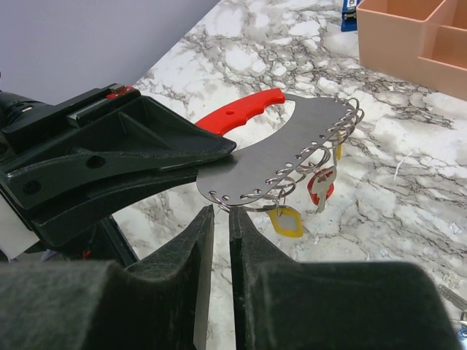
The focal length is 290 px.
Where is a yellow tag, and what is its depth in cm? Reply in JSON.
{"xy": [286, 219], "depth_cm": 20.6}
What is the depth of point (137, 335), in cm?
3.9
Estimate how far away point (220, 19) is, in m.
0.613
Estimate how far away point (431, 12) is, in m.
0.335
